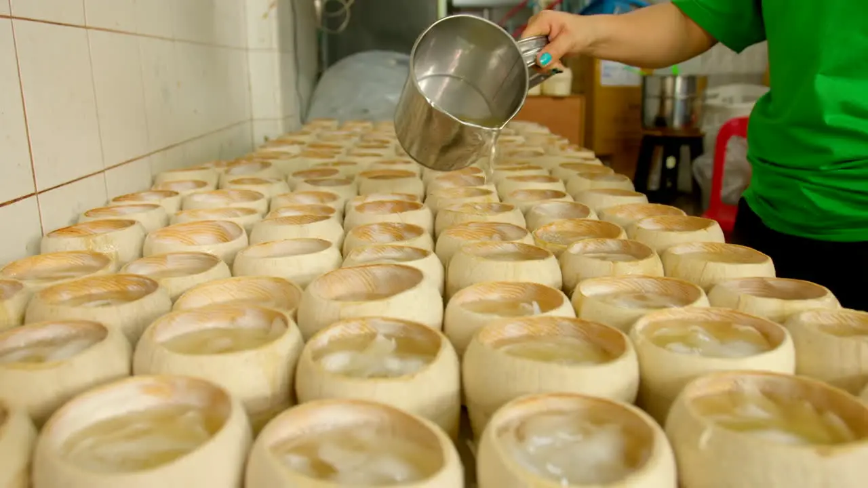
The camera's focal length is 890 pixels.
### Which is nearer to the camera, would you say: the stainless steel jug or point <841, 412>?
a. point <841, 412>
b. the stainless steel jug
a

### I want to know how far point <253, 396> is from the camera.
a. 0.398 m
b. 0.599 m
c. 0.900 m
b

### What's the camera's distance to point <481, 298>?
a. 1.103 m
b. 0.650 m
b

### How far back from the lens is point <753, 410>?
a. 0.872 m
b. 0.581 m
b

### How far is it from the stainless steel jug at pixel <462, 89> over to point <841, 412>?
a. 1.042 m
b. 0.427 m
c. 0.667 m
b

